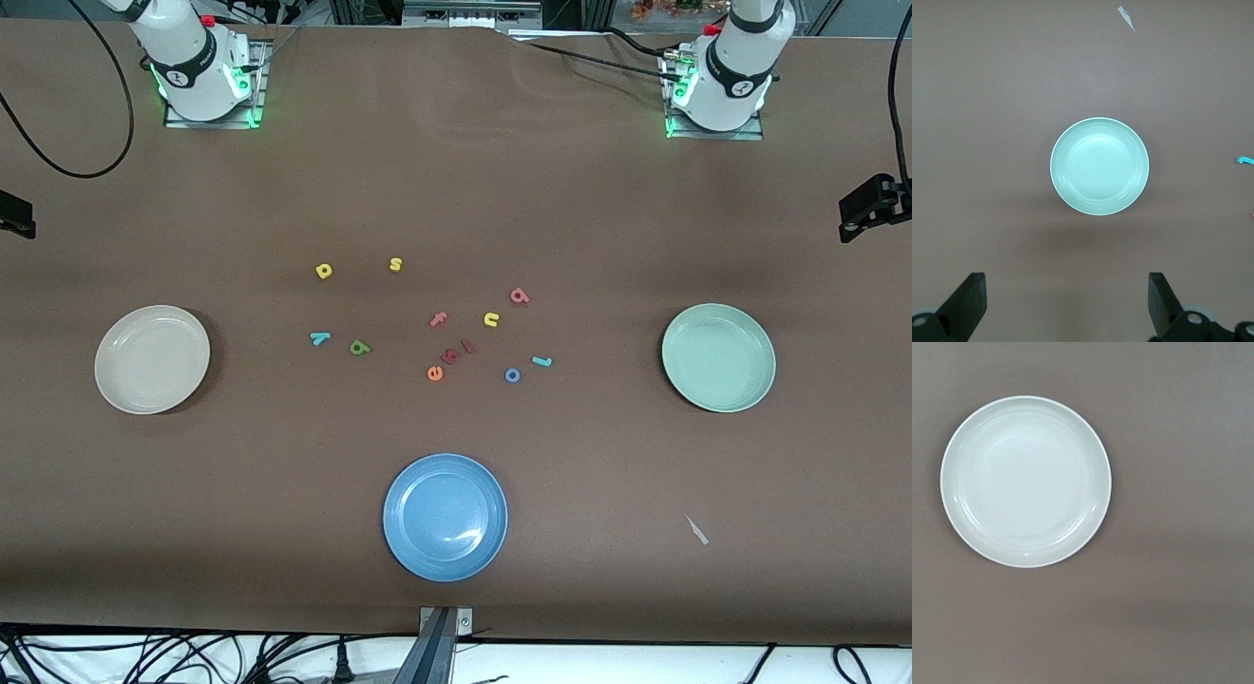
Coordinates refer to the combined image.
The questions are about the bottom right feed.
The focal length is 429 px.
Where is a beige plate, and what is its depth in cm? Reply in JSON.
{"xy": [1024, 480], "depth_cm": 51.3}
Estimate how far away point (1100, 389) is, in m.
0.489
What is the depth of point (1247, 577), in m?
0.570
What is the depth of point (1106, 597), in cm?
57.1
